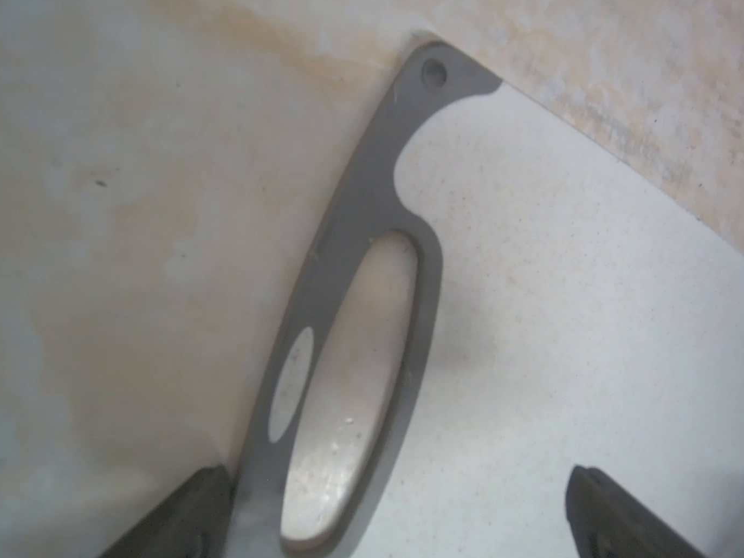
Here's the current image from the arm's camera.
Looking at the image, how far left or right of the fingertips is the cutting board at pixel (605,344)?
right: 8.8 centimetres
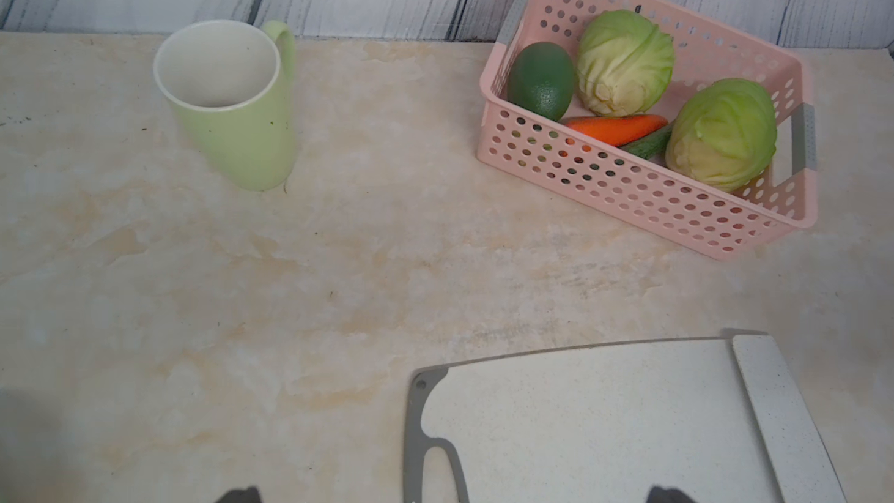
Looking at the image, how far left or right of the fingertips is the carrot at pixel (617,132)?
right: 17.7 centimetres
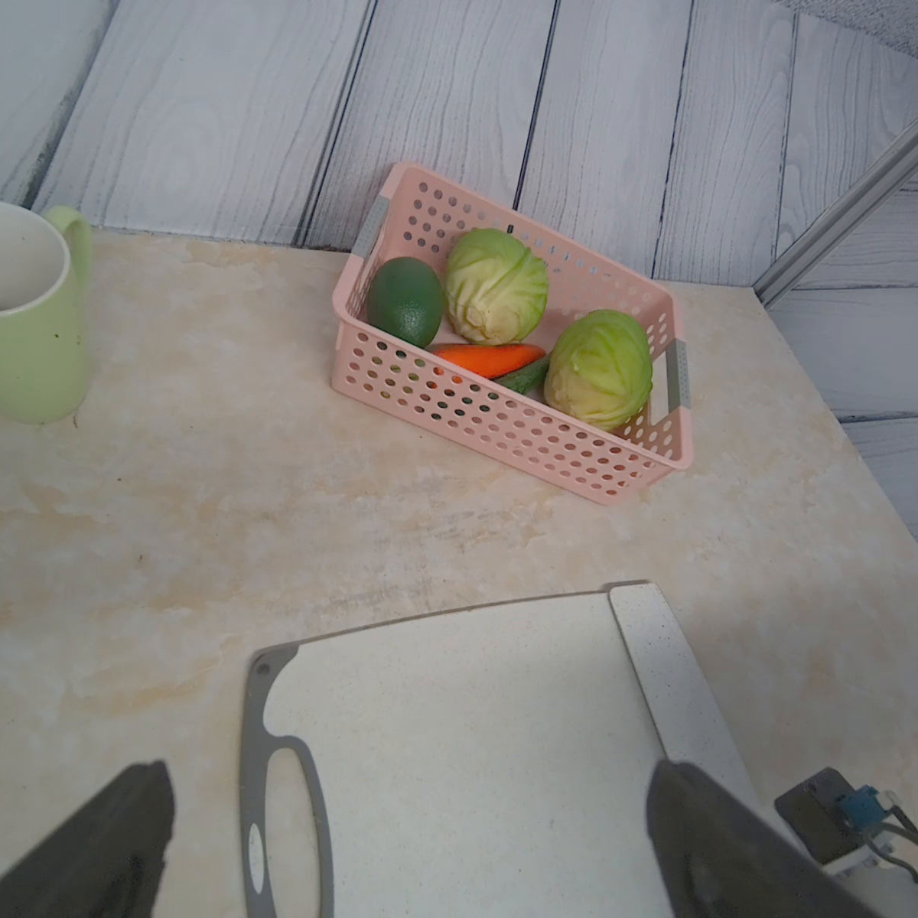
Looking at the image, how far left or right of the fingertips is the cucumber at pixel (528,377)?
right: 12.3 centimetres
